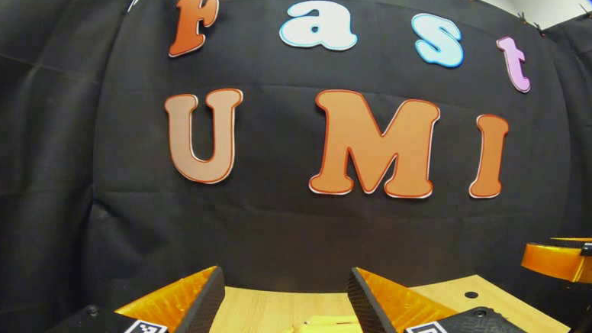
distance from camera to the surface at [143, 181]?

0.72 meters

How far does the camera sit from the surface at [484, 161]?

0.63 meters

For this image, determine the depth of the surface at [398, 134].

0.64 meters

is the surface at [392, 105] more distant from the lens than the surface at [166, 269]
(Y/N)

N

